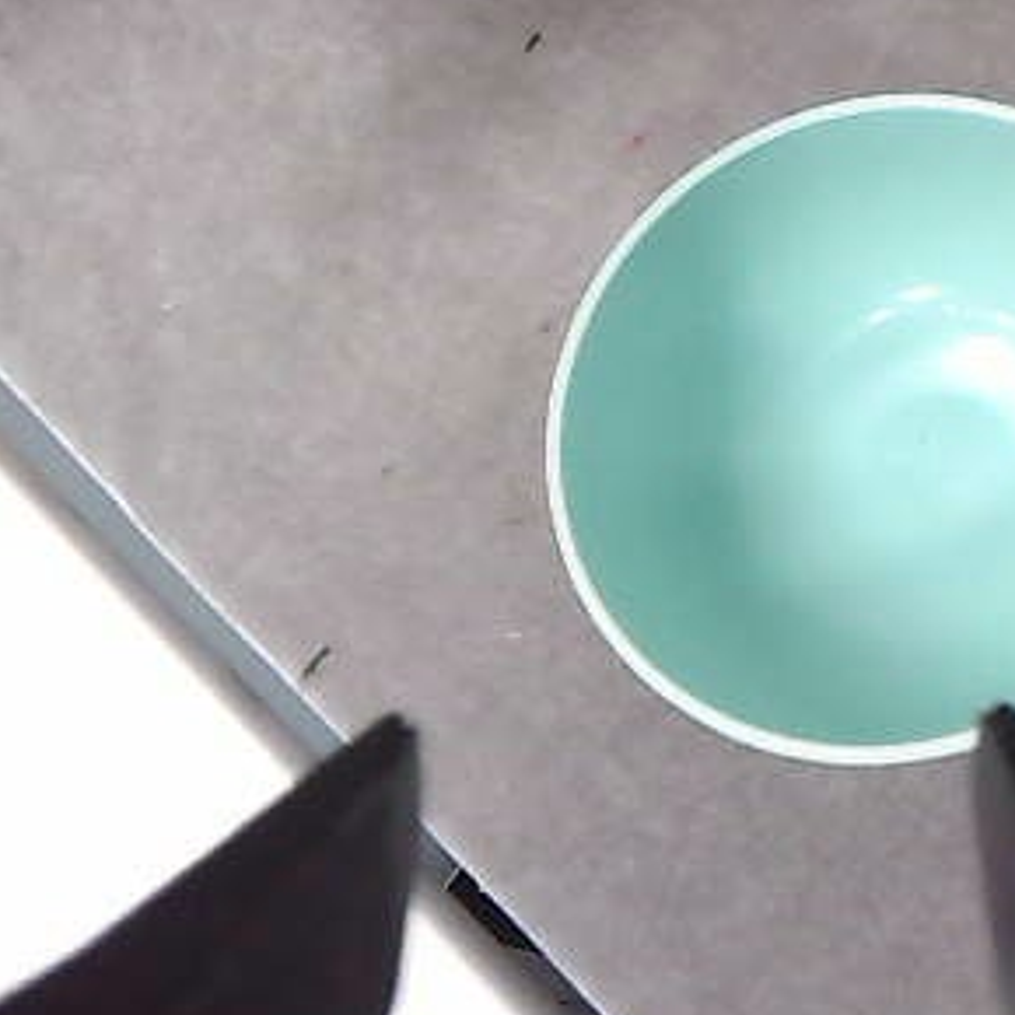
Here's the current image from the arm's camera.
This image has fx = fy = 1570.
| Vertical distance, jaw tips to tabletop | 187 mm |
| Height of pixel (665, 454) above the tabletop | 29 mm |
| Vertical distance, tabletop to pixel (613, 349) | 49 mm |
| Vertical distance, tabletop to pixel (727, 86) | 0 mm |
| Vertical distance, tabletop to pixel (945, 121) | 44 mm |
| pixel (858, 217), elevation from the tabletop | 26 mm |
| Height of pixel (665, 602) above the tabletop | 38 mm |
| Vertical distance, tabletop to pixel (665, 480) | 29 mm |
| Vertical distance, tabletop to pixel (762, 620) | 22 mm |
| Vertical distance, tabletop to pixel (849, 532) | 0 mm |
